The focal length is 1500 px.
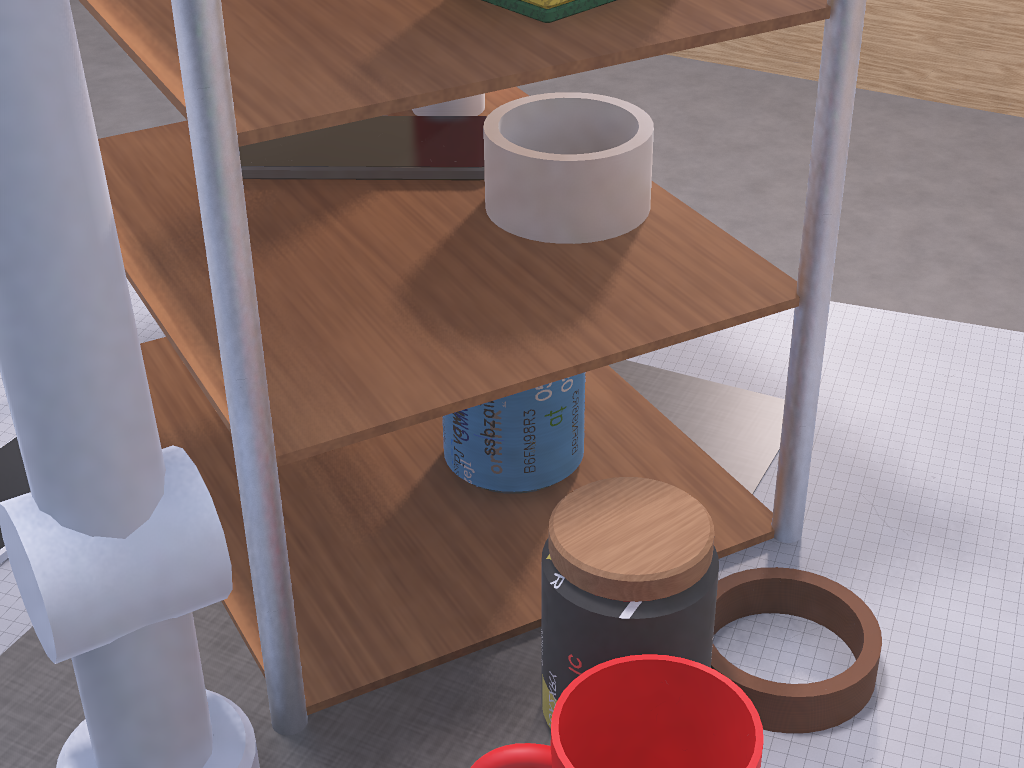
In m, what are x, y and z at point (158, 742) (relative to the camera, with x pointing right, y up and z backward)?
(-0.147, -0.149, -0.625)

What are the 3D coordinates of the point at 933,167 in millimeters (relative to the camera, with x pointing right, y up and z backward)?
(793, 407, -2823)

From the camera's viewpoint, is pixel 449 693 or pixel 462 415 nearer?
pixel 449 693

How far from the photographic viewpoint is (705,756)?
0.65 meters

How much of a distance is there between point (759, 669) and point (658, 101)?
2.47 meters

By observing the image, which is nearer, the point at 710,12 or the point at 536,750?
the point at 536,750

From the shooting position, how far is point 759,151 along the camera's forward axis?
2892 mm

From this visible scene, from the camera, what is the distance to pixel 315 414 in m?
0.67

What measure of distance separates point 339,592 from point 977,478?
0.38m

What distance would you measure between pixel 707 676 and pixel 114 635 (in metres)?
0.24

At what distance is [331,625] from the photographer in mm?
769

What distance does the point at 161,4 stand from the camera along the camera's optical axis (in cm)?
67.9

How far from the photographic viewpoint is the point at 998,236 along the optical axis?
2.59 m

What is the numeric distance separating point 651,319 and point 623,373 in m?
0.24

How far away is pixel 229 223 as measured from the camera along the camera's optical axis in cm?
56.5

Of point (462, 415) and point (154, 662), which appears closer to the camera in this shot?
point (154, 662)

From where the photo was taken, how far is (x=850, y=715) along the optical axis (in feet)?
2.35
